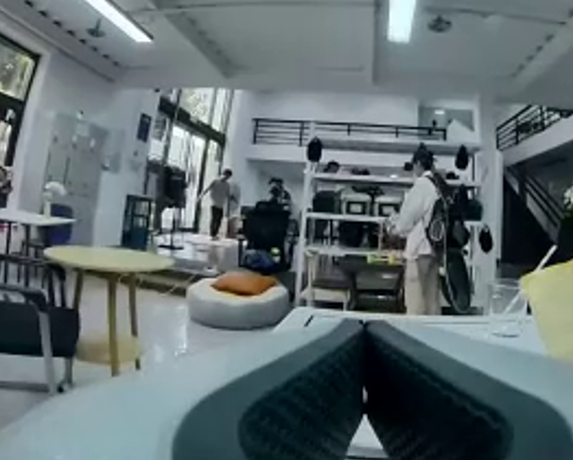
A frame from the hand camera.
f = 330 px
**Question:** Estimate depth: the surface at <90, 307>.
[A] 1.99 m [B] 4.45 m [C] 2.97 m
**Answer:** C

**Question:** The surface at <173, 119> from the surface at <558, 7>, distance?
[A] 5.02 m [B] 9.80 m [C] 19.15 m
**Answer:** A

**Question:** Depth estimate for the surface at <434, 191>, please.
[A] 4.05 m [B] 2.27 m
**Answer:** B

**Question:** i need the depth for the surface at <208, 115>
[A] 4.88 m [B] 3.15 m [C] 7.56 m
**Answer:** A

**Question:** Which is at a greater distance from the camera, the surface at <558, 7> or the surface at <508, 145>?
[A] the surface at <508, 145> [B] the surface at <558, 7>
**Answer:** A

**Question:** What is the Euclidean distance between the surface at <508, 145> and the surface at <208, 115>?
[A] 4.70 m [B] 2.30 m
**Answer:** A

